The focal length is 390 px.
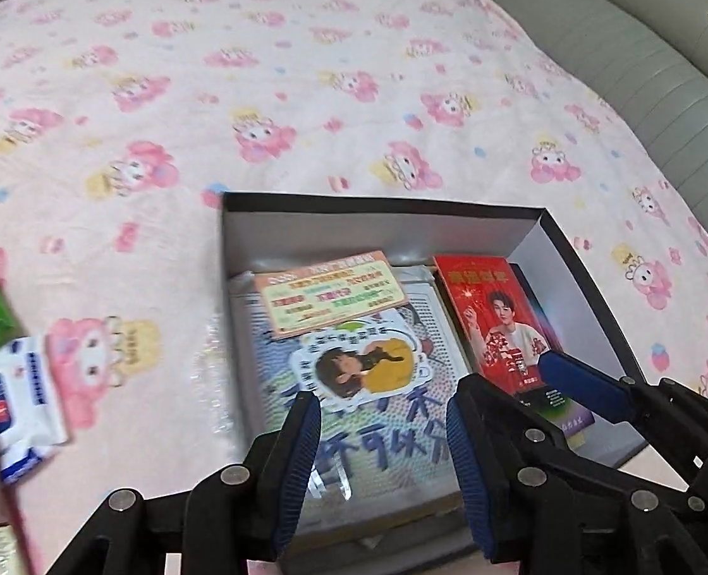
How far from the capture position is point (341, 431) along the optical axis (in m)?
0.23

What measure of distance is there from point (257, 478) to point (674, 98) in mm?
901

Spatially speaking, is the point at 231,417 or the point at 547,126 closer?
the point at 231,417

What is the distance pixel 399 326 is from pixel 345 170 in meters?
0.21

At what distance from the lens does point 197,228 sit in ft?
1.06

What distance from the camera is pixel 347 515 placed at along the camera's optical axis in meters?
0.20

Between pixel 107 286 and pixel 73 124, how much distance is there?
0.25m

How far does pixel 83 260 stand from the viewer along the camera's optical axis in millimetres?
272

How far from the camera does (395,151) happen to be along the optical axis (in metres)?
0.46

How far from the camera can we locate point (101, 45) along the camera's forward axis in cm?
44.7

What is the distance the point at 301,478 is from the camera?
0.301 ft

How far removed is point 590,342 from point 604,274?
13.9cm

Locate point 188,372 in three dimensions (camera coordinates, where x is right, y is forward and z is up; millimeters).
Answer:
(-120, 257, -60)

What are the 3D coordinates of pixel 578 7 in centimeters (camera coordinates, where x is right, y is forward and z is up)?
(55.7, 68.2, 73.8)

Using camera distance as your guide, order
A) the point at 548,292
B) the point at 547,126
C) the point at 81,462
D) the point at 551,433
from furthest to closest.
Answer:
the point at 547,126
the point at 548,292
the point at 81,462
the point at 551,433

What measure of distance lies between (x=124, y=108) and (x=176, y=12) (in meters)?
0.38

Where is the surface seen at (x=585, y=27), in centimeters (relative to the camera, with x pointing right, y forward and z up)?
(55.2, 67.0, 65.4)

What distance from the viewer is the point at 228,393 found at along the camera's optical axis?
0.849ft

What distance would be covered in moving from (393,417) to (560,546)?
20.0cm

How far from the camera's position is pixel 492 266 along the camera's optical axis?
360 mm

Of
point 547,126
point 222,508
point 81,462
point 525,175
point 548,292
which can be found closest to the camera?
point 222,508

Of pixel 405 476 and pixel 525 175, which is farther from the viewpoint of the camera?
pixel 525 175

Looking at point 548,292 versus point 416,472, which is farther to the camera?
point 548,292
